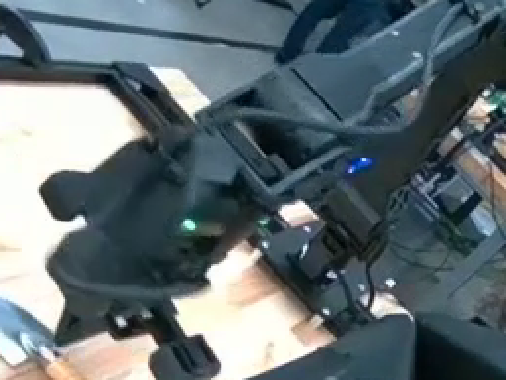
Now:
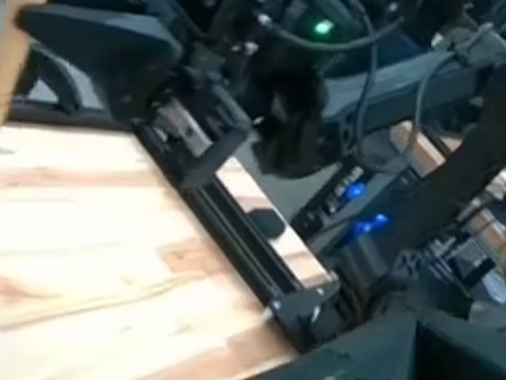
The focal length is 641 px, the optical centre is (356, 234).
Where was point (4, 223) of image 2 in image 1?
out of view
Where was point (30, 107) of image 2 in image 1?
out of view
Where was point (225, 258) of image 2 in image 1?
hidden
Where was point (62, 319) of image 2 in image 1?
hidden
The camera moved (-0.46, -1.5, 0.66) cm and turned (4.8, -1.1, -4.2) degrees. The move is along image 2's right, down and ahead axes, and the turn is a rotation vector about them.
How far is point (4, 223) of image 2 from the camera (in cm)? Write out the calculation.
Same point in image 1: out of view, so can't triangulate
Depth ≈ 57.5 cm
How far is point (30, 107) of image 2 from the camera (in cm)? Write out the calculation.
Same point in image 1: out of view, so can't triangulate
Depth ≈ 70.3 cm
